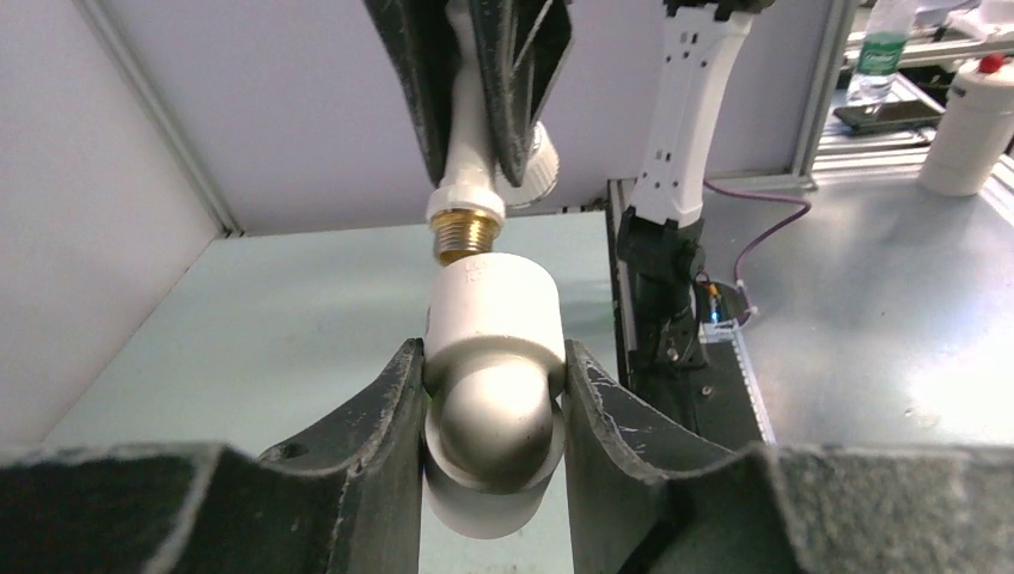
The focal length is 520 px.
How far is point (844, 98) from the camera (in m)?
0.96
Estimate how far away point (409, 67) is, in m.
0.18
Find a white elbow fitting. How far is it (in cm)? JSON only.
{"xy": [494, 328], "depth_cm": 12.0}
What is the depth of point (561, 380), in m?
0.13
